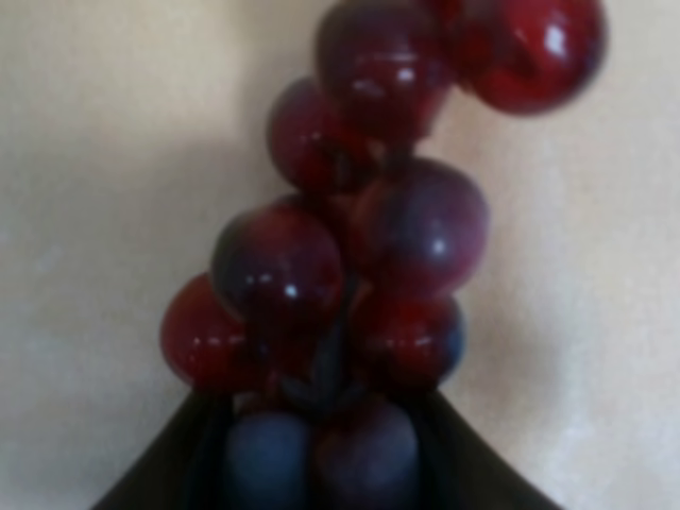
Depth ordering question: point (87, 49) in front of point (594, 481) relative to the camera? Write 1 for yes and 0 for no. 1
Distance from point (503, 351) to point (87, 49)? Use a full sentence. Measured in 3D, the distance from point (87, 49) to point (503, 351) is 9.1 cm.
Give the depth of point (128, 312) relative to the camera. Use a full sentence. The camera is separated from point (128, 312) by 11.8 cm.
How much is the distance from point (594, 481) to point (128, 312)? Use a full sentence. The vector from point (594, 481) to point (128, 312) has a length of 9.6 cm.
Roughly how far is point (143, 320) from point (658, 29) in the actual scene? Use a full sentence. The segment joining point (143, 320) and point (658, 29) has a length of 10.3 cm.
